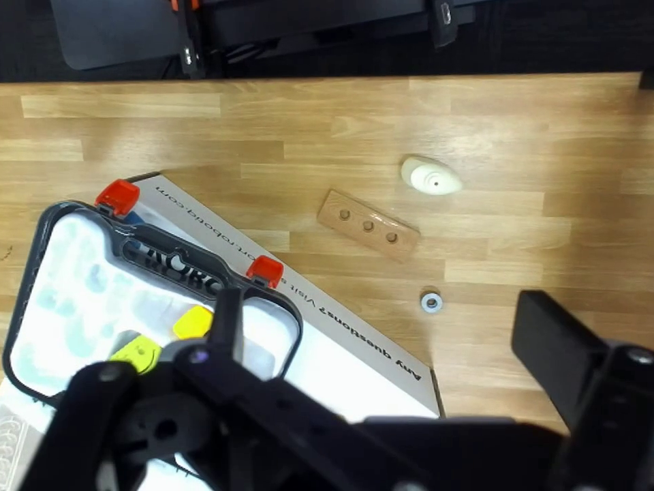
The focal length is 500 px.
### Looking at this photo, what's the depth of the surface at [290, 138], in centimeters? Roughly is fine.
It's 58 centimeters away.

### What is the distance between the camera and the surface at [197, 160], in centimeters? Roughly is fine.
The depth is 60 centimeters.

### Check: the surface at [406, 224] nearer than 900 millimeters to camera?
Yes

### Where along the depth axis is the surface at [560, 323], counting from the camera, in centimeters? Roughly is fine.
It's about 14 centimeters away.

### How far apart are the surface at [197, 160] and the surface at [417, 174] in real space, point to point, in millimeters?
Approximately 269 millimeters.

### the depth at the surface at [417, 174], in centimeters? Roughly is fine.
About 50 centimeters from the camera.

